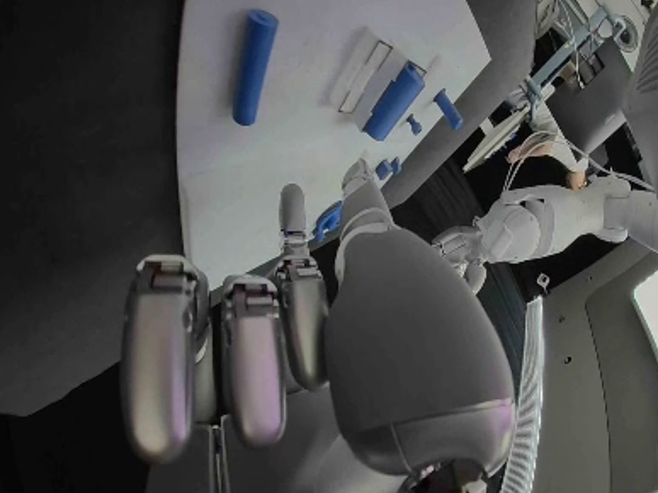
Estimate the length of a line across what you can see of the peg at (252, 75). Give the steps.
Real size ≈ 5.1 cm
Opposite edges: (244, 125), (263, 11)
Apparent size = √((263 − 244)² + (125 − 11)²) = 116 px
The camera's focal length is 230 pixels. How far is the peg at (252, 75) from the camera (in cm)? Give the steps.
Distance from the camera = focal length × real size ÷ apparent size = 230 × 5.1 ÷ 116 = 10.1 cm
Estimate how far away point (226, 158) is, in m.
0.152
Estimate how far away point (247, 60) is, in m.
0.090
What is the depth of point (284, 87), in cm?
13.4
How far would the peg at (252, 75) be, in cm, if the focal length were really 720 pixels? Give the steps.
Distance from the camera = focal length × real size ÷ apparent size = 720 × 5.1 ÷ 116 = 31.7 cm
